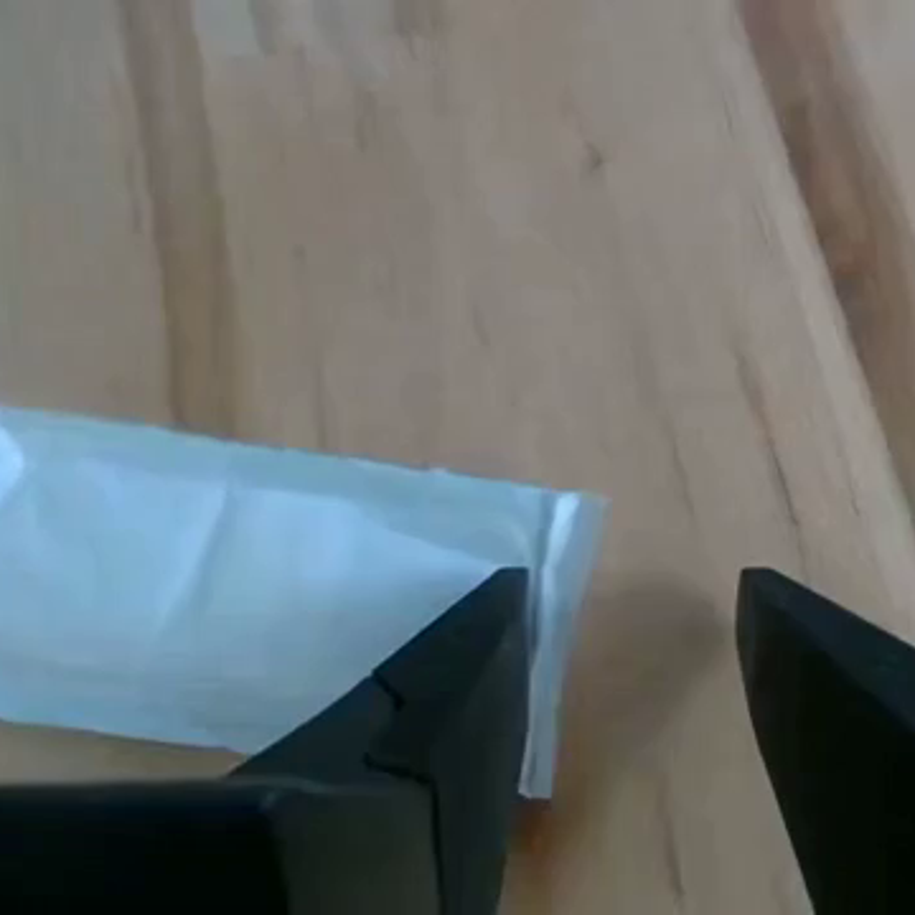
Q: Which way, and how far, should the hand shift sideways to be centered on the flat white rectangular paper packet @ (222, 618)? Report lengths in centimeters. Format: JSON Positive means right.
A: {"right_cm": -5.8}
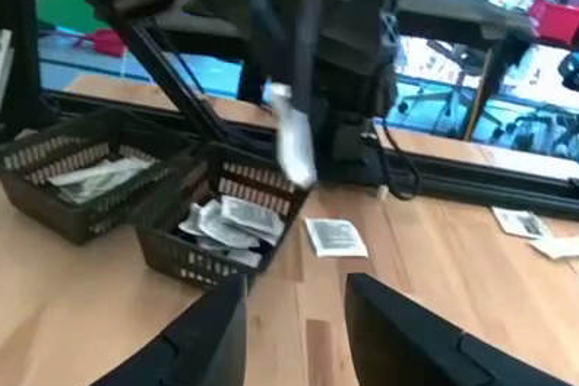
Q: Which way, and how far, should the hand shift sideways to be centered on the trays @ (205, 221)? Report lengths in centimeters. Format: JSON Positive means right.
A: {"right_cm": -6.0}
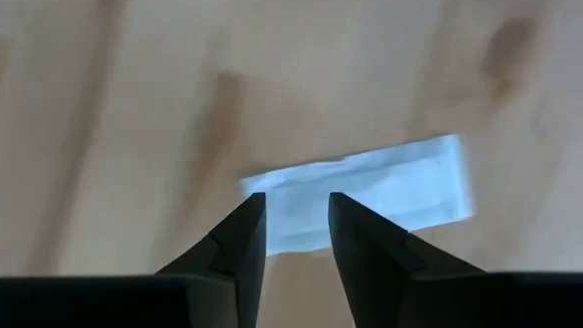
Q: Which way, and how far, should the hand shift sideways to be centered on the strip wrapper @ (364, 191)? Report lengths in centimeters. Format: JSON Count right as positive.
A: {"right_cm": 2.9}
